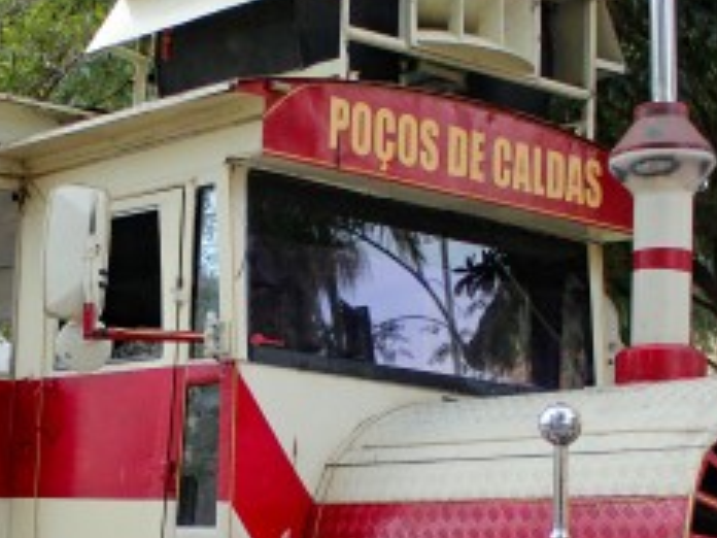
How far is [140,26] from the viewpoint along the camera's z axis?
8.05 m

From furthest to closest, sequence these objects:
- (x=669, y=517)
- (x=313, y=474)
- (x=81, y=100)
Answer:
(x=81, y=100)
(x=313, y=474)
(x=669, y=517)

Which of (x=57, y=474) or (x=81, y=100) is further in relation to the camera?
(x=81, y=100)

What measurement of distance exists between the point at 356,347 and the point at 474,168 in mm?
881

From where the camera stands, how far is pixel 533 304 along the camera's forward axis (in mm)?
7651

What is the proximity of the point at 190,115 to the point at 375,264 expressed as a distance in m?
0.91

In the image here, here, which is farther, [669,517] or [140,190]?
[140,190]

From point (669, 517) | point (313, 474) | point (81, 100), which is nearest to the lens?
point (669, 517)

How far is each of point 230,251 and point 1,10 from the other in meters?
7.20

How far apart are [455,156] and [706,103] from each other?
2.96 m

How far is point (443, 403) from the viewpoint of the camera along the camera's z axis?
6951 millimetres

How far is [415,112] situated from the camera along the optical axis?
7175 mm

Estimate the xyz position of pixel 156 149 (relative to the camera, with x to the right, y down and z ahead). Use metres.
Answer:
(-0.78, -0.46, 7.15)

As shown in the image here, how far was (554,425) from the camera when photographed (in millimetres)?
5247

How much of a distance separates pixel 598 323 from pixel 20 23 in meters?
6.74

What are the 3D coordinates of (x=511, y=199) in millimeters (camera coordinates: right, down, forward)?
(594, -269, 7449)

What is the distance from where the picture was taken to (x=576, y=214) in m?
7.69

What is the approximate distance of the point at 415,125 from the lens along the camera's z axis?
717 cm

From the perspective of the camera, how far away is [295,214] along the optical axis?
6938 millimetres

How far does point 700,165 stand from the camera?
700 centimetres

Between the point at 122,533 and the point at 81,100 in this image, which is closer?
the point at 122,533

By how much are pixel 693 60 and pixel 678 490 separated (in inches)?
166

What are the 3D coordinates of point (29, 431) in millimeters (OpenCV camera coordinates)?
(-1364, 670, 7556)
